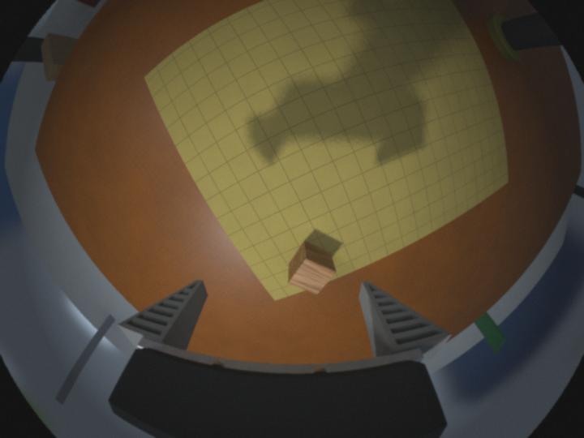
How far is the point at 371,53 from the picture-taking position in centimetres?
14.9

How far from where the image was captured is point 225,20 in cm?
13.2

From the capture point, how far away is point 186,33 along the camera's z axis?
0.445 ft

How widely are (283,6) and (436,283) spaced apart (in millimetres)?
448

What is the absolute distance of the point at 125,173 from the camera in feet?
0.654

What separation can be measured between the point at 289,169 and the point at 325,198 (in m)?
0.049

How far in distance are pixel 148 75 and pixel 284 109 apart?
0.179 m

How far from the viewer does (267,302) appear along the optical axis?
0.274 m

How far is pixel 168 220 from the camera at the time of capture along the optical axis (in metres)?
0.225

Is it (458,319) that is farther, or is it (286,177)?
(458,319)

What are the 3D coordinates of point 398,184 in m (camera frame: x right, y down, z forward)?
(0.122, -0.040, 0.205)

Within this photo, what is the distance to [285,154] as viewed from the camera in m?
0.195

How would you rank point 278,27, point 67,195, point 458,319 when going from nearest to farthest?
point 278,27
point 67,195
point 458,319

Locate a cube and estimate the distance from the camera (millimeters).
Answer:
(311, 268), 202 millimeters

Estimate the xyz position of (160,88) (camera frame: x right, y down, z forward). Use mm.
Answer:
(-152, -151, 160)

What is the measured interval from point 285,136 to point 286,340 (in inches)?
12.77

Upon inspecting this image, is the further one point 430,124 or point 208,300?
point 208,300

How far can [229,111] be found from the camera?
177 millimetres
